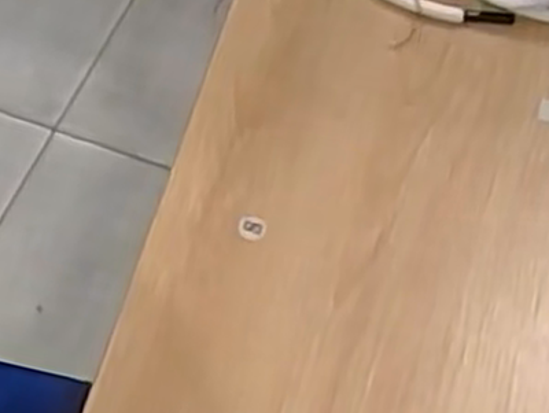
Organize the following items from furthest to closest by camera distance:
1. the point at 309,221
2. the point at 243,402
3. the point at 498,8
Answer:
the point at 498,8
the point at 309,221
the point at 243,402

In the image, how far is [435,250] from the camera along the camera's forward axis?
0.427 m

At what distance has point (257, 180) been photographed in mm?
440

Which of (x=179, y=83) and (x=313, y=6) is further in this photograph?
(x=179, y=83)

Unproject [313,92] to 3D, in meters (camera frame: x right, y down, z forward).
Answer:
(0.017, -0.050, 0.468)

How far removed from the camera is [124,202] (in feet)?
4.488

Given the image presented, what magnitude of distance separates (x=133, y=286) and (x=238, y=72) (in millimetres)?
114

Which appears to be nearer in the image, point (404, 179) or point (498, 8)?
point (404, 179)

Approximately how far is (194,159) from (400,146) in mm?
86

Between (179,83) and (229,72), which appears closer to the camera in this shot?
(229,72)

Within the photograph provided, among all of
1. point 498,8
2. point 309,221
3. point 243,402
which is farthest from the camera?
point 498,8

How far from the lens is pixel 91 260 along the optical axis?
1.393m

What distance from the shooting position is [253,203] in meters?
0.432

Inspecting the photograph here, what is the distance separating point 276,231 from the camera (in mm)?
427

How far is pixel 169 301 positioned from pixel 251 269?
3.5 centimetres

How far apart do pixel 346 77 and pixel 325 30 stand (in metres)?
0.030

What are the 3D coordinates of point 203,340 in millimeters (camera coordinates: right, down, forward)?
(-27, 51, 403)

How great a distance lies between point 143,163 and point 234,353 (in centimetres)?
97.5

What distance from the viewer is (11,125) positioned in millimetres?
1390

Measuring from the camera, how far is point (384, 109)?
0.461 m

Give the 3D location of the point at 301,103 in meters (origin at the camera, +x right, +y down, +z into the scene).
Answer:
(0.012, -0.045, 0.465)

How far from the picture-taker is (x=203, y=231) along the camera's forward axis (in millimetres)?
425

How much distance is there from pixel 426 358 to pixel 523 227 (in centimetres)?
7.3
